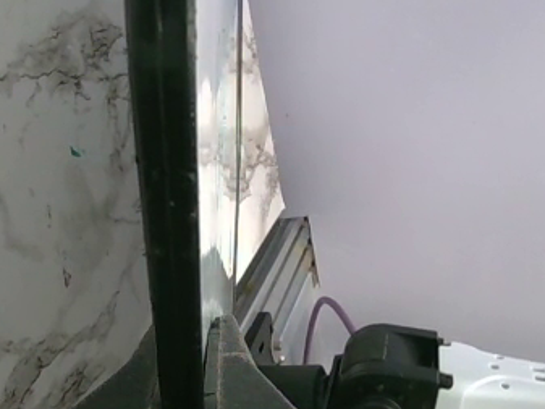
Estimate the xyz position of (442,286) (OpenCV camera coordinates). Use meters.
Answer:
(0.196, 0.096, 0.745)

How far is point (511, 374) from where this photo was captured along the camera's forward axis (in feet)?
1.406

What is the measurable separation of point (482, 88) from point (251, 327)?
13.43 inches

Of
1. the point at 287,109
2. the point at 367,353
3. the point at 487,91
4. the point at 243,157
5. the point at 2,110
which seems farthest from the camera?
the point at 287,109

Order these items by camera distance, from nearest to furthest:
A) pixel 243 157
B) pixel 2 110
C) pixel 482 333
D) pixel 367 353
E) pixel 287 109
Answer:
pixel 2 110 → pixel 367 353 → pixel 243 157 → pixel 287 109 → pixel 482 333

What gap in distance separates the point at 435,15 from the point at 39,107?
47.7 centimetres

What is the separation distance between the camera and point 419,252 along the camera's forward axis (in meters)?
0.737

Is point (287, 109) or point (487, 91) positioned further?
point (287, 109)

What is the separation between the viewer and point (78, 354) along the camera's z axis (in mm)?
283

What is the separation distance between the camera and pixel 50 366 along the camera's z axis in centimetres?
26.1

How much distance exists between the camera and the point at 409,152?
27.53 inches

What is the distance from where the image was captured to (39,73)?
0.913 ft

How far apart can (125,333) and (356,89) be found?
43.9 cm

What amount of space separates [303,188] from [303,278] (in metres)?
0.104

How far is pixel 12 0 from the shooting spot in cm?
26.5

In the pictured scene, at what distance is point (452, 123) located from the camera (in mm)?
680

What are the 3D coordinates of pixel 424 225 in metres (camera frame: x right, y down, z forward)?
(0.169, 0.024, 0.724)

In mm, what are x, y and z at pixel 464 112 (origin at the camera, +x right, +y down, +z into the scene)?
(197, -94, 674)

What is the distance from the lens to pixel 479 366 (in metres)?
0.437

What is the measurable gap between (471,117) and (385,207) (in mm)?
131

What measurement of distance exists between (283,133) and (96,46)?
1.316 ft

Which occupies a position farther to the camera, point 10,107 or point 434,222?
point 434,222

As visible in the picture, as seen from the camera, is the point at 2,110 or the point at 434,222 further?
the point at 434,222
